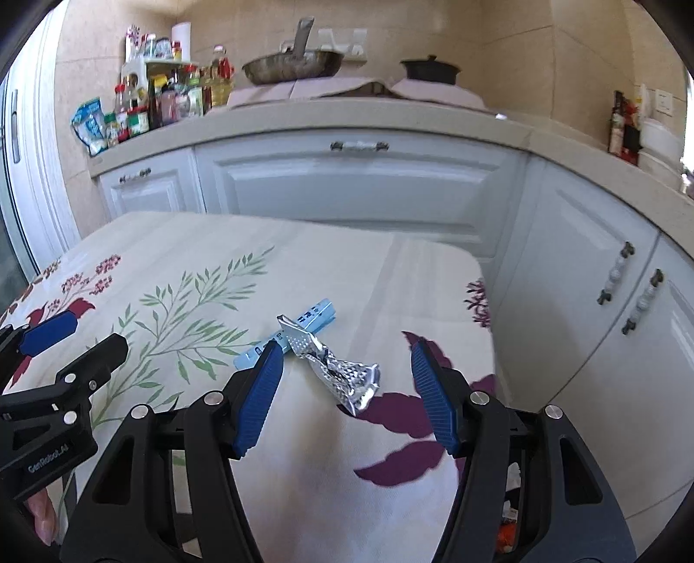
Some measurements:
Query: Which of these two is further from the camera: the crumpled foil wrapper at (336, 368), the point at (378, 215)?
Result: I think the point at (378, 215).
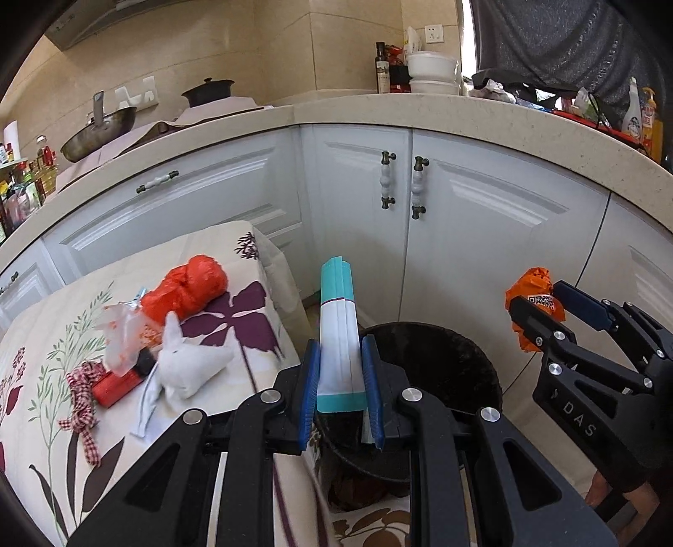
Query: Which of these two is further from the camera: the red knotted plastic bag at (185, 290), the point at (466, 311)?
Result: I think the point at (466, 311).
